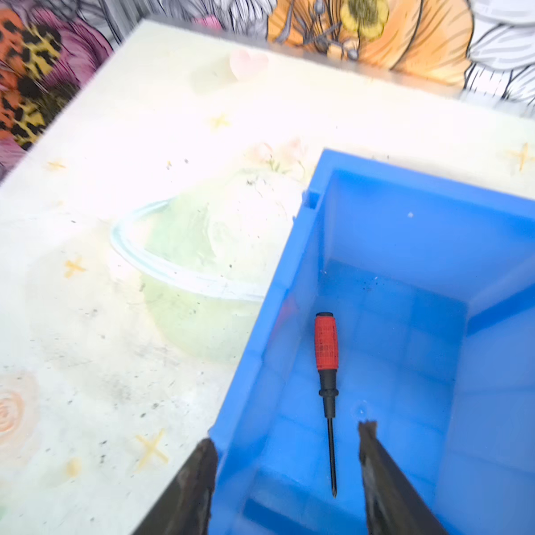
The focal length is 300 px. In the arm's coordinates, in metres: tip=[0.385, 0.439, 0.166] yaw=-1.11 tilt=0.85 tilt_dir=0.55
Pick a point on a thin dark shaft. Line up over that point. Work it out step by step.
Thin dark shaft: pixel (327, 418)
Spot straight below the gripper: (304, 425)
Error right in the image ≈ 0.019 m
Error up in the image ≈ 0.004 m
Image right, in the arm's axes = (cos(yaw), sin(yaw)) = (cos(-1.11), sin(-1.11)) = (0.445, -0.896)
Image up, in the arm's axes = (-sin(yaw), cos(yaw)) = (0.896, 0.445)
Move = error right * image right + error up * image up = 0.019 * (0.445, -0.896) + 0.004 * (0.896, 0.445) = (0.012, -0.015) m
Target = tip + move = (0.385, 0.439) + (0.012, -0.015) = (0.397, 0.424) m
Length of the move = sqrt(0.012^2 + (-0.015)^2) = 0.019 m
Lined up before the move (within 0.02 m)? 0.019 < 0.02, so yes
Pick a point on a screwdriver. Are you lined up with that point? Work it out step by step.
Screwdriver: pixel (324, 322)
Spot straight below the gripper: (304, 425)
Error right in the image ≈ 0.019 m
Error up in the image ≈ 0.071 m
Image right, in the arm's axes = (cos(yaw), sin(yaw)) = (cos(-1.11), sin(-1.11)) = (0.445, -0.896)
Image up, in the arm's axes = (-sin(yaw), cos(yaw)) = (0.896, 0.445)
Move = error right * image right + error up * image up = 0.019 * (0.445, -0.896) + 0.071 * (0.896, 0.445) = (0.072, 0.015) m
Target = tip + move = (0.385, 0.439) + (0.072, 0.015) = (0.457, 0.454) m
Length of the move = sqrt(0.072^2 + 0.015^2) = 0.074 m
Lined up (within 0.02 m)? 0.074 >= 0.02, so no
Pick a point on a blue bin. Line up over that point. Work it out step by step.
Blue bin: pixel (452, 273)
Spot straight below the gripper: (304, 425)
Error right in the image ≈ 0.118 m
Error up in the image ≈ 0.100 m
Image right, in the arm's axes = (cos(yaw), sin(yaw)) = (cos(-1.11), sin(-1.11)) = (0.445, -0.896)
Image up, in the arm's axes = (-sin(yaw), cos(yaw)) = (0.896, 0.445)
Move = error right * image right + error up * image up = 0.118 * (0.445, -0.896) + 0.100 * (0.896, 0.445) = (0.142, -0.061) m
Target = tip + move = (0.385, 0.439) + (0.142, -0.061) = (0.527, 0.378) m
Length of the move = sqrt(0.142^2 + (-0.061)^2) = 0.155 m
Lined up before the move (within 0.02 m)? 0.155 >= 0.02, so no
